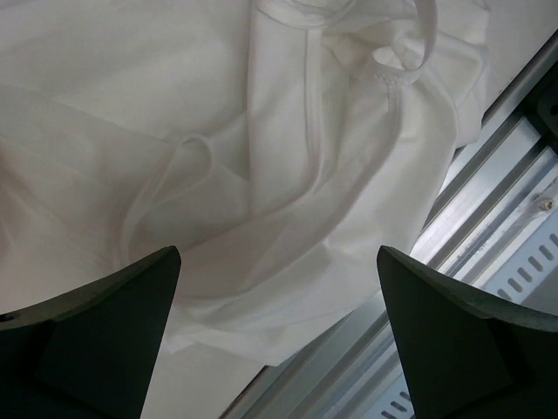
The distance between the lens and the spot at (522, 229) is 9.5 inches.
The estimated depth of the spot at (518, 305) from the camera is 3.3 inches.
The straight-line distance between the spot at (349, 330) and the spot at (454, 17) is 7.8 inches.
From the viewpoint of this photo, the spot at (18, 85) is 6.8 inches away.
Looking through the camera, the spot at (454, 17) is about 6.6 inches away.
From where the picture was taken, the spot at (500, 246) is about 9.6 inches away.
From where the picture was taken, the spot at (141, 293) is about 4.4 inches away.
